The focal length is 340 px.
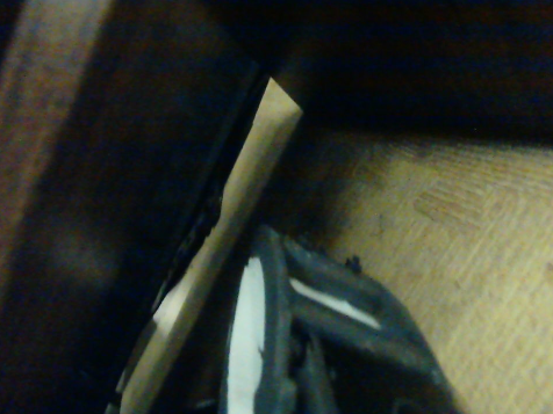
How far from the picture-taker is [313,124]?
27.7 centimetres

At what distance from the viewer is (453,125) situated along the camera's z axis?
154 mm

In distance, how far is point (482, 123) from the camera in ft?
0.455

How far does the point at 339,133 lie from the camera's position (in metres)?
0.234

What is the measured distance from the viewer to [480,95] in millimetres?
123

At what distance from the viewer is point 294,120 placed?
314mm
